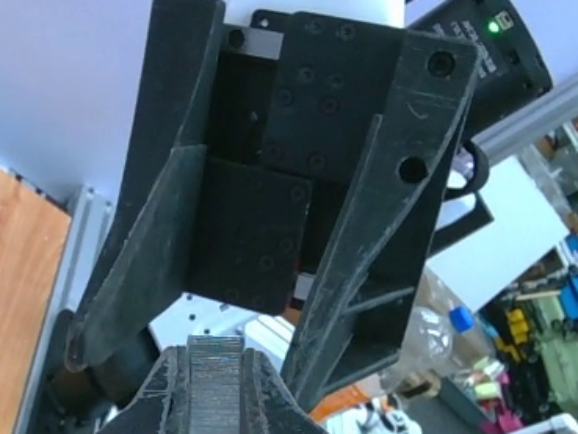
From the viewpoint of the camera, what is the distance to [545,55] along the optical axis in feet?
2.578

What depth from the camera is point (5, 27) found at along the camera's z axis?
73.1cm

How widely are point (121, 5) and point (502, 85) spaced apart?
1.792 ft

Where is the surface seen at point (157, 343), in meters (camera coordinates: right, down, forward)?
(-0.120, 0.115, 0.597)

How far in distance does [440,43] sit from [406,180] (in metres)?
0.040

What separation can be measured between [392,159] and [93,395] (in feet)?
1.718

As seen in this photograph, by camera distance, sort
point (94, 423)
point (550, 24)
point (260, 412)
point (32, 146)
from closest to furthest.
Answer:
point (260, 412) → point (94, 423) → point (550, 24) → point (32, 146)

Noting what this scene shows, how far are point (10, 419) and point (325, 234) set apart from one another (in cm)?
49.2

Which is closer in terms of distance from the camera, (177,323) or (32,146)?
(177,323)

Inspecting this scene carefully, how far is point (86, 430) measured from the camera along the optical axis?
0.656 metres

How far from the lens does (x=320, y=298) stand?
0.565ft

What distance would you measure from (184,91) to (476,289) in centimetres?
287.8

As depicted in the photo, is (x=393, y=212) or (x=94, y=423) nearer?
(x=393, y=212)

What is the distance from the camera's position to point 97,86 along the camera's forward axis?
2.588 ft

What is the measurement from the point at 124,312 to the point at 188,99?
0.068 metres

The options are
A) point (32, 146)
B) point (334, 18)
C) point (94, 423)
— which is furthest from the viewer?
point (32, 146)

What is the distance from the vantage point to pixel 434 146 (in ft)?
0.643

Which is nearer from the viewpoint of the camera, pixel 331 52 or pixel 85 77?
pixel 331 52

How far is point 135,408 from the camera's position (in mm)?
101

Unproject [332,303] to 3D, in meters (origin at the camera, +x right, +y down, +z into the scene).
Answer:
(0.011, 0.022, 0.171)

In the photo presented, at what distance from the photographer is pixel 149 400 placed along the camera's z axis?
104 millimetres

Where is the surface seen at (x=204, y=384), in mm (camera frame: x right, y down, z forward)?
(-15, 30, 119)

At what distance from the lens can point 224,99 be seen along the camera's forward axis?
234mm
